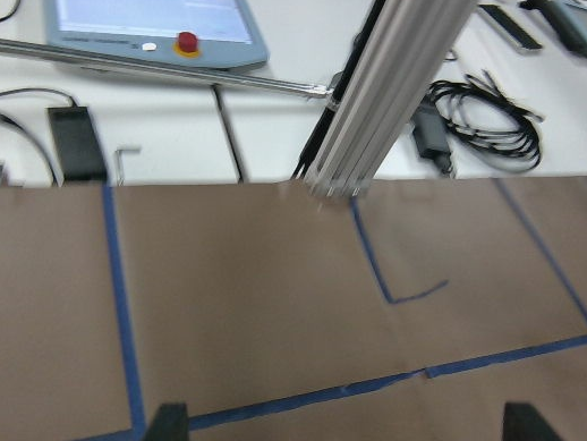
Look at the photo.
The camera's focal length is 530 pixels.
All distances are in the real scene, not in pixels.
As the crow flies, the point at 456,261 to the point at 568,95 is 690 mm.
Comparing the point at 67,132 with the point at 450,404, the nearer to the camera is the point at 450,404.
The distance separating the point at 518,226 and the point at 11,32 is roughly 686 mm.
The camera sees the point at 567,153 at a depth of 927 mm.
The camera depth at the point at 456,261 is 575 mm.
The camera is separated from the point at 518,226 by 642 mm.
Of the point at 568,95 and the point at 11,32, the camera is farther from the point at 568,95.
